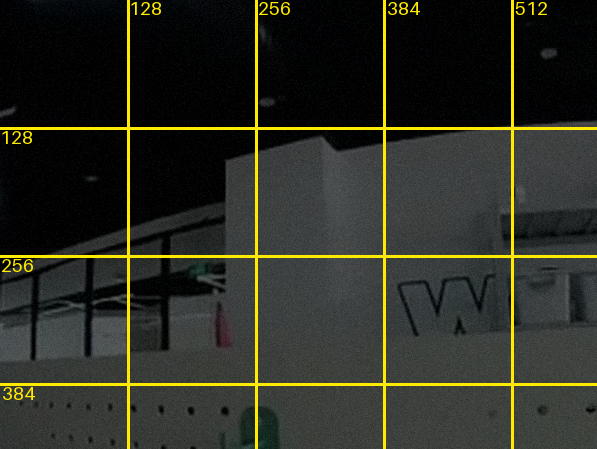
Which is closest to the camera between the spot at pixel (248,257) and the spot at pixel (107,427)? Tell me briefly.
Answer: The spot at pixel (107,427) is closer.
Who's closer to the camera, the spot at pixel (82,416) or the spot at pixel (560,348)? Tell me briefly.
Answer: The closer one is the spot at pixel (560,348).
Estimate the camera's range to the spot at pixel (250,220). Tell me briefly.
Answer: Approximately 10.0 feet.
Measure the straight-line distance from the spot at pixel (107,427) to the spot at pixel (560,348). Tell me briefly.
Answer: Just about 1.0 feet.
